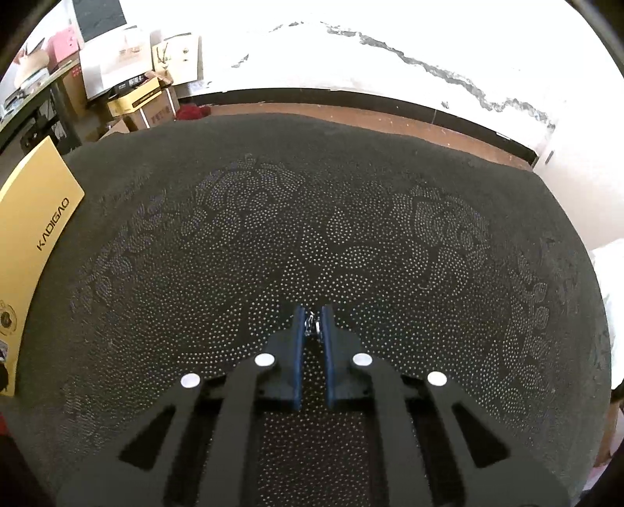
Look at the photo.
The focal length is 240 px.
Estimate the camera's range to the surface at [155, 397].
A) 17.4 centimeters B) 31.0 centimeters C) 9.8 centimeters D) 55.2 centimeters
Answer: C
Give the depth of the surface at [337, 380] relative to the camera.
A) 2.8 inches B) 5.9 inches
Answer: A
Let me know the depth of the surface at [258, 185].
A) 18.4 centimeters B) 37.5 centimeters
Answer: A
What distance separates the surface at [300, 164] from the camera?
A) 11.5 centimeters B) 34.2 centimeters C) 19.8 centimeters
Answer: C
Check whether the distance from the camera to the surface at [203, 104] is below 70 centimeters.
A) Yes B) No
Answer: B
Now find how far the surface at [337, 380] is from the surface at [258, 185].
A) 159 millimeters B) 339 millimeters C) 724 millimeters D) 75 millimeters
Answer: A
